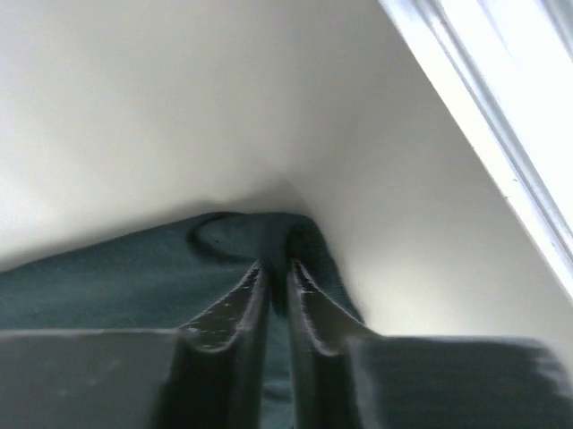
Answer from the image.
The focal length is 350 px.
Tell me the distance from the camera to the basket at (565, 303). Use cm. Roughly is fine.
I can't tell, because I don't see any basket.

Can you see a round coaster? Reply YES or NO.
NO

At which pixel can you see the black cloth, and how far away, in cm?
(108, 277), 18 cm

